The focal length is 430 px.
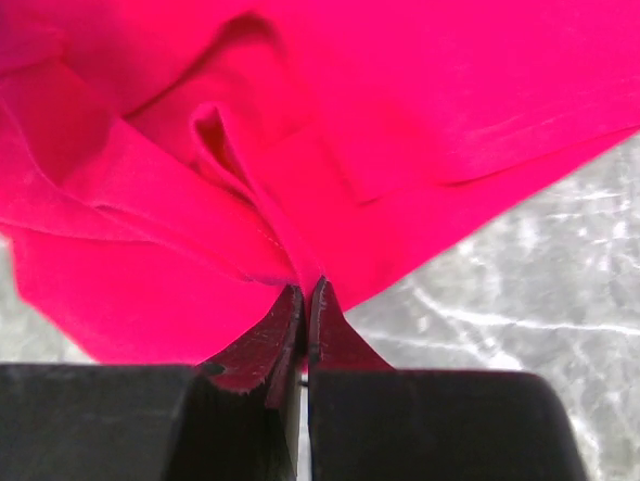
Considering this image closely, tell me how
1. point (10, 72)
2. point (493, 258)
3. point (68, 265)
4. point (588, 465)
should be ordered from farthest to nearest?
point (588, 465) > point (493, 258) > point (68, 265) > point (10, 72)

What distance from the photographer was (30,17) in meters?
0.175

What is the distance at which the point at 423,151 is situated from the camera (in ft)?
0.674

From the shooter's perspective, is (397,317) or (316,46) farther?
(397,317)

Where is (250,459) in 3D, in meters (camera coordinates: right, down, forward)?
(-0.009, 0.029, 0.057)

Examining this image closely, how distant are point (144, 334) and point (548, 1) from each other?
25.3 centimetres

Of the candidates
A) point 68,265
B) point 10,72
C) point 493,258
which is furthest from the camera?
point 493,258

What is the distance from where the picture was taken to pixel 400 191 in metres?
0.208

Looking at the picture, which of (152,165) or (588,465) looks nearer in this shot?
(152,165)

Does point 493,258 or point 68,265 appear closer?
point 68,265

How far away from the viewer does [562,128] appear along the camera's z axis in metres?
0.211

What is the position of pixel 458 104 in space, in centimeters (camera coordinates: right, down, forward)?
(6.8, -6.7, 20.9)

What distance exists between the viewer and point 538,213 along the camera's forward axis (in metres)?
0.227

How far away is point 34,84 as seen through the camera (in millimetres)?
171

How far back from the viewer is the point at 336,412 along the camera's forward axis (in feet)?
0.104

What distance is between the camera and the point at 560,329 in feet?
0.787

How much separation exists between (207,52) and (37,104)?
7.3 cm

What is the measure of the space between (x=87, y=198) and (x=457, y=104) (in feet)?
0.568

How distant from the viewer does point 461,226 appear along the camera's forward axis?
224 millimetres

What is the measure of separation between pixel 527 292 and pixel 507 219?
4.4 centimetres

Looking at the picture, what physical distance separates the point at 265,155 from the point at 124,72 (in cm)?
7.2

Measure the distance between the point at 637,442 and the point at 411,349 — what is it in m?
0.148

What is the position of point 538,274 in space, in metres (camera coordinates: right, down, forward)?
(0.121, 0.019, 0.234)
